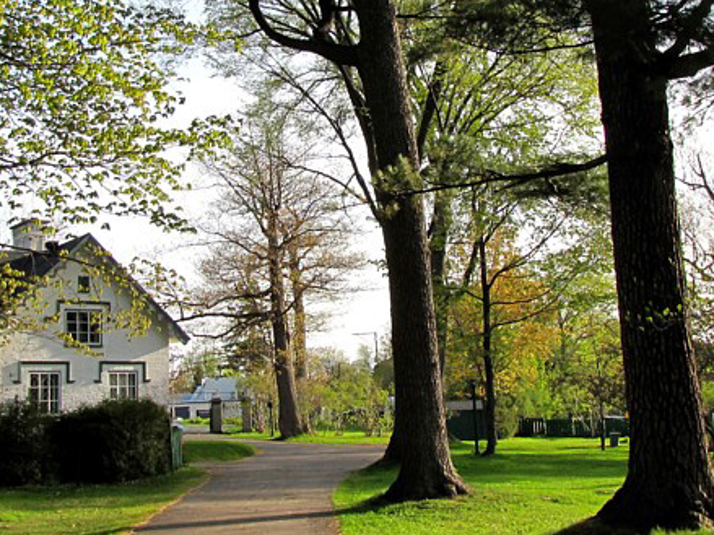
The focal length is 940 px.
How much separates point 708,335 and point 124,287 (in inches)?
327

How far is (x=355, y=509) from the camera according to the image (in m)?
13.1

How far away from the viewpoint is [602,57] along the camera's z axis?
8943mm

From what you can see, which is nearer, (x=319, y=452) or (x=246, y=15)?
(x=246, y=15)

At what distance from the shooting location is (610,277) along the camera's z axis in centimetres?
2939

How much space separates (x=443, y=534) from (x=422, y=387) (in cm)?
334

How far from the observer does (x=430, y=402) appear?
13.5 meters

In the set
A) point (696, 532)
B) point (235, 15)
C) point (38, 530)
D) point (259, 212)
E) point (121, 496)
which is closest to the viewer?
point (696, 532)

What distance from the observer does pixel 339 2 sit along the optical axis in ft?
56.8

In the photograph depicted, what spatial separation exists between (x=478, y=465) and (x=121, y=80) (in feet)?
47.4

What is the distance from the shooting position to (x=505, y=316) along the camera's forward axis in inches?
1249

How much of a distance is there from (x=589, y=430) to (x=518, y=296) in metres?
22.0

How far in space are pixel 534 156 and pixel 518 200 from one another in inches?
20.8

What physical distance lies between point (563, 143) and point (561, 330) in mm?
17778

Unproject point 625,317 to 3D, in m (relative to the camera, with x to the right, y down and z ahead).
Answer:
(2.42, 0.45, 8.65)

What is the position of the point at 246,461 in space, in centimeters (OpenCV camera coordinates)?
(-312, 540, 2692)

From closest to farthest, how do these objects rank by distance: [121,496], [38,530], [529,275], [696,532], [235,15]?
1. [696,532]
2. [38,530]
3. [121,496]
4. [235,15]
5. [529,275]

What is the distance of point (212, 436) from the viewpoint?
4759 cm

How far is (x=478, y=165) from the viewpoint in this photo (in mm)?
10136

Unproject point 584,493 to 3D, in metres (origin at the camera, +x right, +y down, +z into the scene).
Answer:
(3.64, 3.60, 15.56)

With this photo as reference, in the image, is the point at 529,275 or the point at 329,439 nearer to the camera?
the point at 529,275

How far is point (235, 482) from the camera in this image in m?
19.5

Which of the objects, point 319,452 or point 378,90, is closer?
point 378,90
